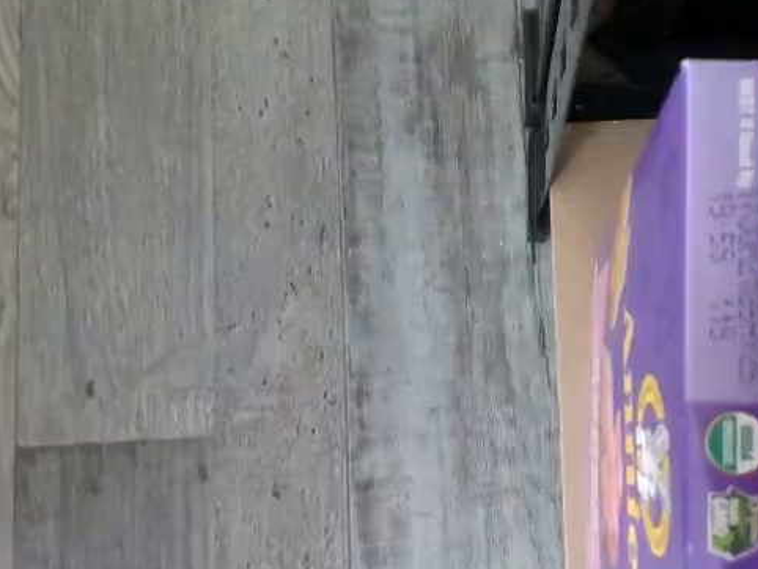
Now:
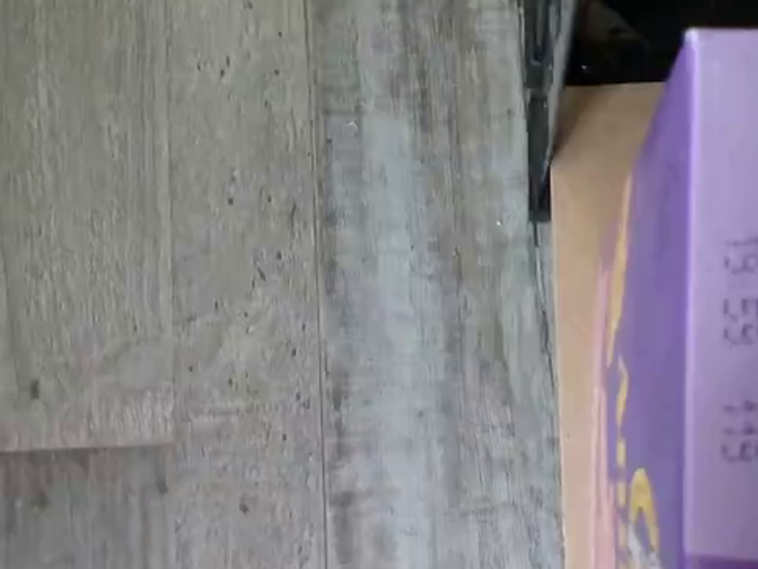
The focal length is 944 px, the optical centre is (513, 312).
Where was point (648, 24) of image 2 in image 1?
[637, 70]
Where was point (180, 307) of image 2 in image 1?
[221, 316]
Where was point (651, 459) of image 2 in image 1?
[657, 361]
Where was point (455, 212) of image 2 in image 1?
[463, 234]
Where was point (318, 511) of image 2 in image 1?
[342, 497]
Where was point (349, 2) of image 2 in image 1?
[372, 53]
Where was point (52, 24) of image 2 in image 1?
[110, 68]
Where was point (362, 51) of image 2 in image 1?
[383, 94]
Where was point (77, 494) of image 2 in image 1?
[127, 482]
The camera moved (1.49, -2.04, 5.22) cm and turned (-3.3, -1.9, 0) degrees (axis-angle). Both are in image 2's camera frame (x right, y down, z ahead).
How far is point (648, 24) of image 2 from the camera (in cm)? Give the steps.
Same point in image 1: (637, 70)
Lens distortion: small
Corrected for the turn = (637, 70) rotated by (3.3, 1.9, 0) degrees = (671, 10)
Disparity in x = 671 − 648 = 23 px
Pixels from centre = 671 − 513 = 158 px
Depth = (focal length × move right − pixels from centre × move ahead) ÷ disparity = (944 × 1.49 − 158 × 5.22) ÷ 23 = (1406.56 − 824.76) ÷ 23 = 581.8 ÷ 23 = 25.3 cm
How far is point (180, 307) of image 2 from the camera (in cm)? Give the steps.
Same point in image 1: (221, 316)
Lens distortion: small
Corrected for the turn = (221, 316) rotated by (3.3, 1.9, 0) degrees = (255, 262)
Disparity in x = 255 − 180 = 75 px
Pixels from centre = 255 − 513 = -258 px
Depth = (focal length × move right − pixels from centre × move ahead) ÷ disparity = (944 × 1.49 − (-258) × 5.22) ÷ 75 = (1406.56 − (-1346.76)) ÷ 75 = 2753.32 ÷ 75 = 36.7 cm
